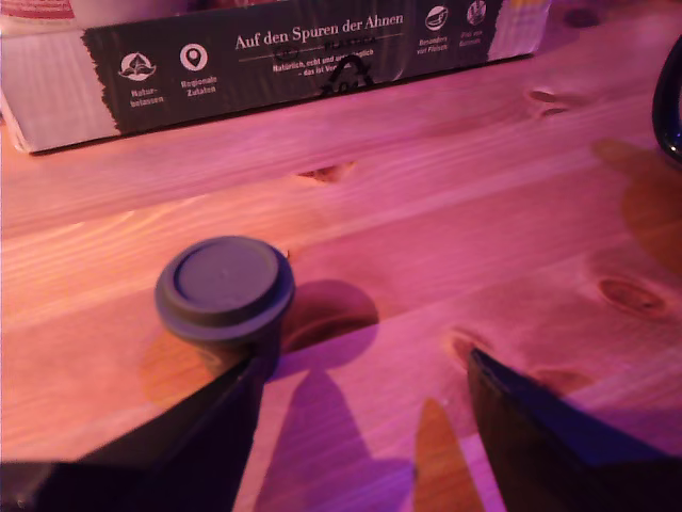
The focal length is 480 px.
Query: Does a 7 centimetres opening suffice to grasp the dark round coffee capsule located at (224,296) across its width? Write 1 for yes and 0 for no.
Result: 1
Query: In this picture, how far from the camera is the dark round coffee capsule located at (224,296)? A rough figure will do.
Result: The range from the camera to the dark round coffee capsule located at (224,296) is 12 centimetres.
